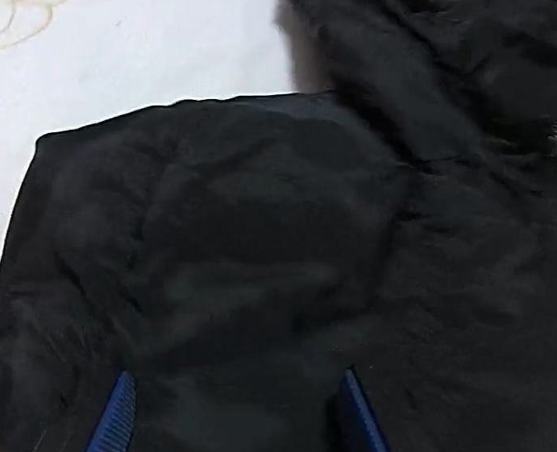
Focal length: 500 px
(1) What depth would a depth sensor at the camera report for the spot at (x=492, y=47)? In centimetres, please. Round it. Answer in JSON.
Solution: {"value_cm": 27}
(2) The spot at (x=36, y=37) closer than 20 centimetres to the lens? Answer in JSON.
Solution: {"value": false}
(3) Find the tape and give the pixel. Answer in JSON.
Solution: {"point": null}
